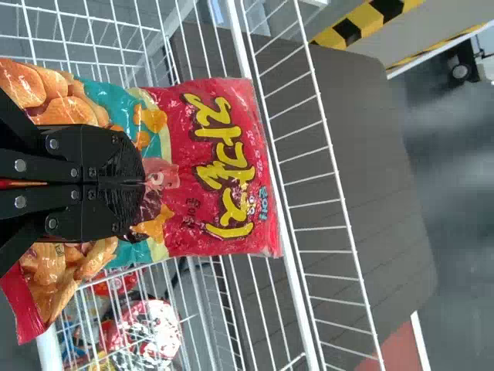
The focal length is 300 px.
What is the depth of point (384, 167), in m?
0.883
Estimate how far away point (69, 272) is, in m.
0.178
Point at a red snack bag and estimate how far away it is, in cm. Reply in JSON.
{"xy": [221, 205], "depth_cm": 22.6}
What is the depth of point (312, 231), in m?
0.658
